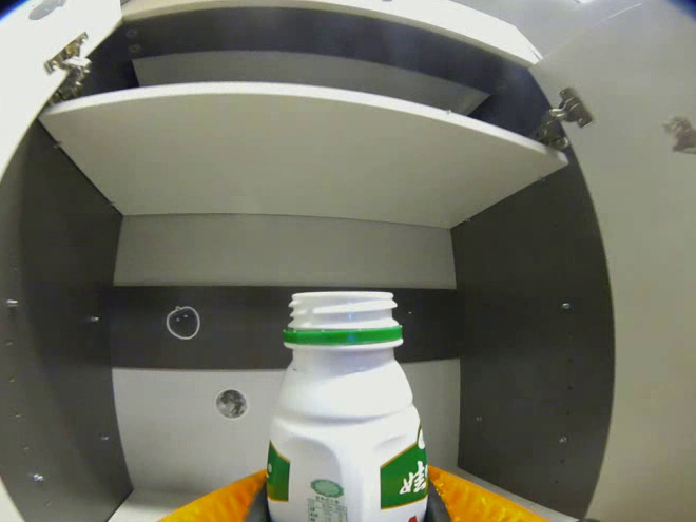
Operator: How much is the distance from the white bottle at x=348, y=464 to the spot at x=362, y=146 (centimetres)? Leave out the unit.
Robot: 30.4
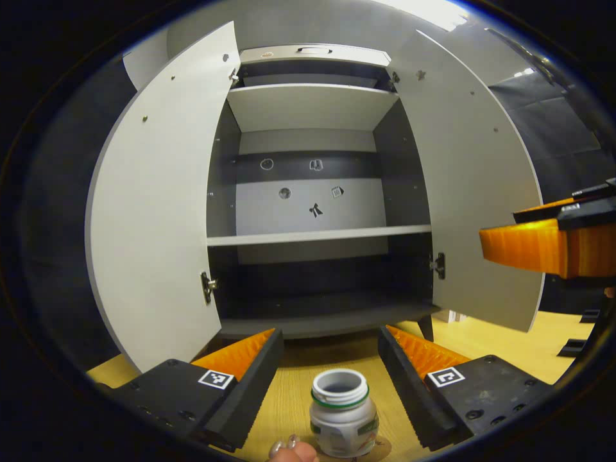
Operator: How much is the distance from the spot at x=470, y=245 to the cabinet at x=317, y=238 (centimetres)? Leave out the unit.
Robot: 28.2
